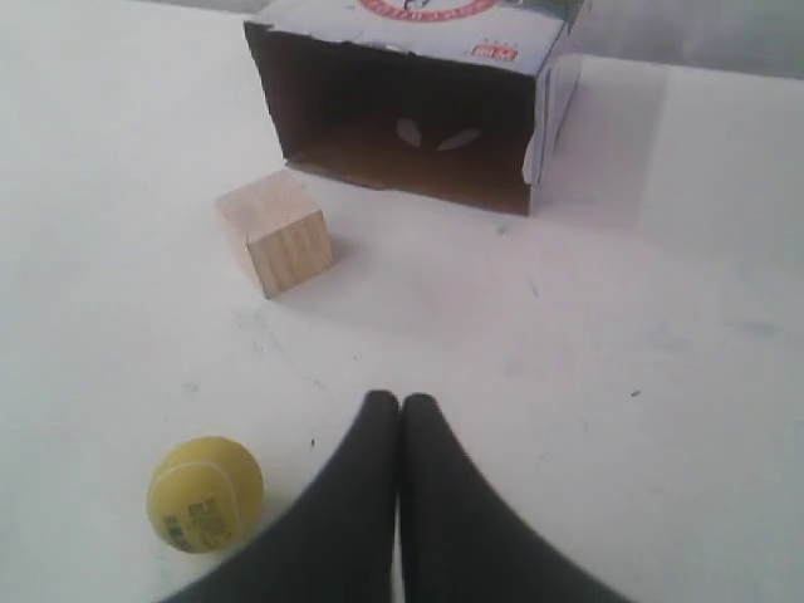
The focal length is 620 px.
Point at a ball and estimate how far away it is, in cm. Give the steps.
Location: (204, 494)
Endpoints: (147, 494), (263, 494)
Size in pixels = 263 - 147 = 116 px
True size ≈ 5.8 cm
Depth = focal length · true size / size in pixels = 620 · 5.8 / 116 = 31.0 cm
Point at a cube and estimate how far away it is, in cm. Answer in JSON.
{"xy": [274, 231], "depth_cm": 42.8}
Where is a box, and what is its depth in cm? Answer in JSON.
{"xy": [415, 106], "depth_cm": 63.0}
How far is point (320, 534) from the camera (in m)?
0.071
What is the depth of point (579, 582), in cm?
6.3
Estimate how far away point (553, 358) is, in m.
0.416
